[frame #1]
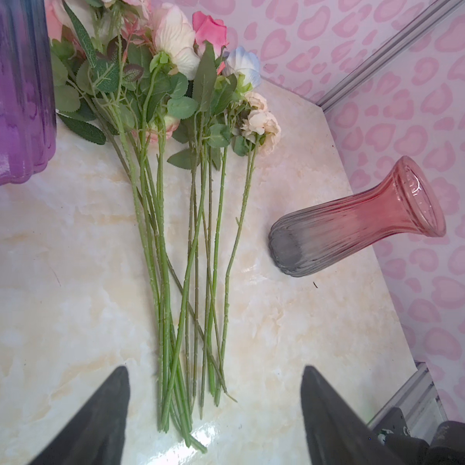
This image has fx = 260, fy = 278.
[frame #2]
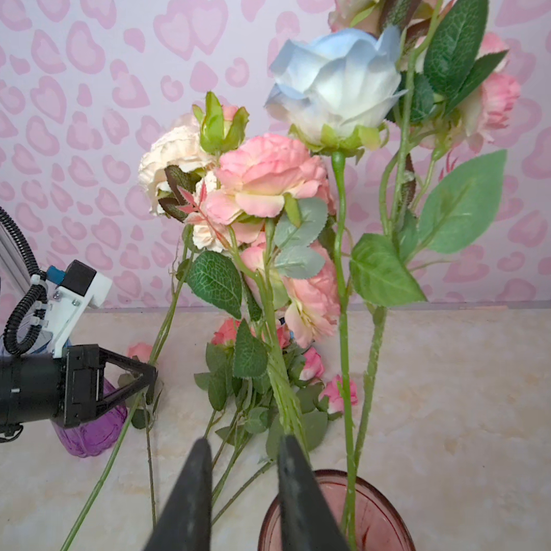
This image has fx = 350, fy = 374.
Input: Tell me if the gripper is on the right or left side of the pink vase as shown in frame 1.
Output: left
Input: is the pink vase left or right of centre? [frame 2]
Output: right
